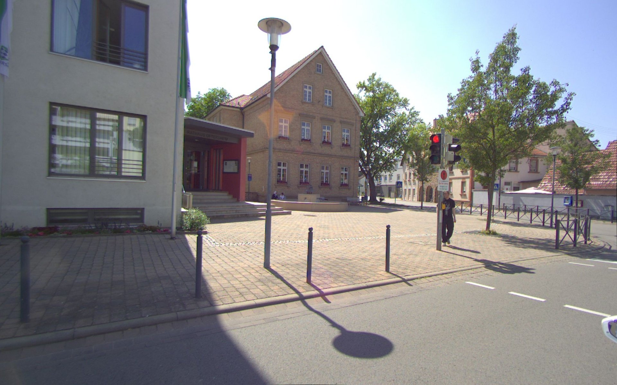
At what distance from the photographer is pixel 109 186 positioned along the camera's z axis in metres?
9.35

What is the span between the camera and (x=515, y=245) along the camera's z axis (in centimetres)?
977

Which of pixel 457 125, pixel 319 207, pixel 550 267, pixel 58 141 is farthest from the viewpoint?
pixel 319 207

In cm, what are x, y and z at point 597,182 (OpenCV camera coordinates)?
(2825, -114, 3116)

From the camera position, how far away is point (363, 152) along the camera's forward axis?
46671mm

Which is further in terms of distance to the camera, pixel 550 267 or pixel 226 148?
pixel 226 148

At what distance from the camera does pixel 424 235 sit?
1138cm

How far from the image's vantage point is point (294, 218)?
46.7 ft

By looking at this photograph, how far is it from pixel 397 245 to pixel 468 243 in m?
2.53

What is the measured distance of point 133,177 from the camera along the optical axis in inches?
378

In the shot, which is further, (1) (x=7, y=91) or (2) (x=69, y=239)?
(1) (x=7, y=91)

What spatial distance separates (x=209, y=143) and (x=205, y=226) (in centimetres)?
960

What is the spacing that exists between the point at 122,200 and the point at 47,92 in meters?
3.31

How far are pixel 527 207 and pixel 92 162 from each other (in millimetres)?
38340

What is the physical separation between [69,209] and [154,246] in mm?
4343

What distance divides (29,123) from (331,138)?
89.5 feet

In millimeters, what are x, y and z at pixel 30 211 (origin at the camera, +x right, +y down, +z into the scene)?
(-7486, 419, 8447)

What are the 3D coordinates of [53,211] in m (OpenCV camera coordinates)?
(-7.63, 0.48, 9.38)

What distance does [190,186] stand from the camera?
18.2m

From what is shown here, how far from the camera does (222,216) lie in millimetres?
13704

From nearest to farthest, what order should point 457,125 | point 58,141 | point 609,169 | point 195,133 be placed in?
point 58,141 → point 457,125 → point 195,133 → point 609,169

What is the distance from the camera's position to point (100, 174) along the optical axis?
9.44 meters

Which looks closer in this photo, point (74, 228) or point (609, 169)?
point (74, 228)
